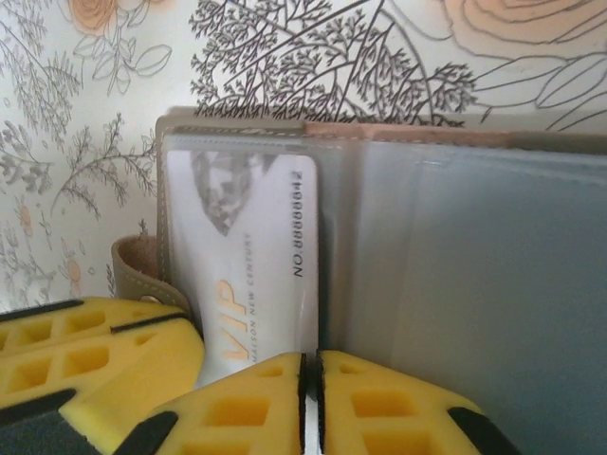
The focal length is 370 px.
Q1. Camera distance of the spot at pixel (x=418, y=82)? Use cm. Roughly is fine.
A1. About 7cm

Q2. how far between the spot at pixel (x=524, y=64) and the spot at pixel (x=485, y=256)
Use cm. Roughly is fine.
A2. About 3cm

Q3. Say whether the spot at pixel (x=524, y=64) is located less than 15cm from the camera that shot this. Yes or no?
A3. Yes

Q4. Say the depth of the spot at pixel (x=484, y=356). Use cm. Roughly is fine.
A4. About 7cm

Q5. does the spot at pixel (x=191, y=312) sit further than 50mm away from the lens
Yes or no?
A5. Yes

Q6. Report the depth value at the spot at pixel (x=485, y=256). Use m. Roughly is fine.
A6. About 0.07m

